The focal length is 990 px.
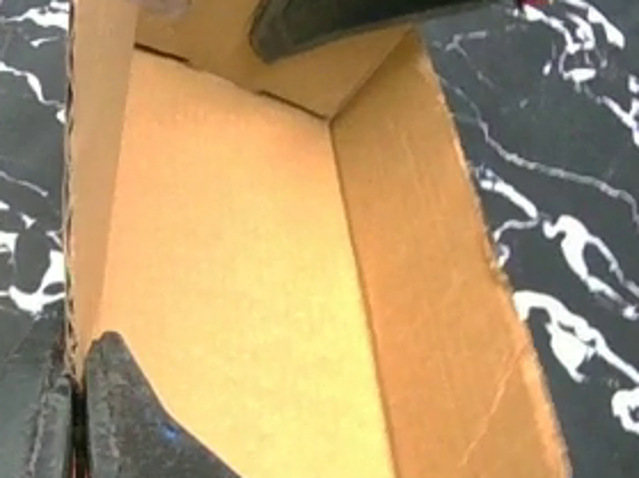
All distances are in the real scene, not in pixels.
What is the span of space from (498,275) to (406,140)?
0.217 feet

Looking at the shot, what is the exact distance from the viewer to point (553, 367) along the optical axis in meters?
0.404

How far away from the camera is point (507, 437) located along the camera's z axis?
0.254 metres

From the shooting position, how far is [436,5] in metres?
0.327

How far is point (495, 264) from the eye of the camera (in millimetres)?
281

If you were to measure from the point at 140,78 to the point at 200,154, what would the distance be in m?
0.035

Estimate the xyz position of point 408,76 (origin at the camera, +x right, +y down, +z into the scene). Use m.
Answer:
(0.027, -0.053, 0.334)

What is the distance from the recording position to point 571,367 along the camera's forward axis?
0.406 m

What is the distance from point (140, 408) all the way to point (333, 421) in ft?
0.604

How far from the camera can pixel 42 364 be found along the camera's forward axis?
4.74 inches

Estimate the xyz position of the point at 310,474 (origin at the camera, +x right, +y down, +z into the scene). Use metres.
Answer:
(-0.004, 0.063, 0.272)

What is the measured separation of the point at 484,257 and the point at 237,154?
9.1cm

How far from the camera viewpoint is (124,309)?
0.886 feet

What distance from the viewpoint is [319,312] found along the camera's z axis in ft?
1.010

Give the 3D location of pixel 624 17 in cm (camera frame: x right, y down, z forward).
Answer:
(13.8, -10.4, 50.5)

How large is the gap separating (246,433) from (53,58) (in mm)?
192

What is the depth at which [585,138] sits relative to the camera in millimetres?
462

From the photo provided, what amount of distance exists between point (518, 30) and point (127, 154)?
23.8 centimetres
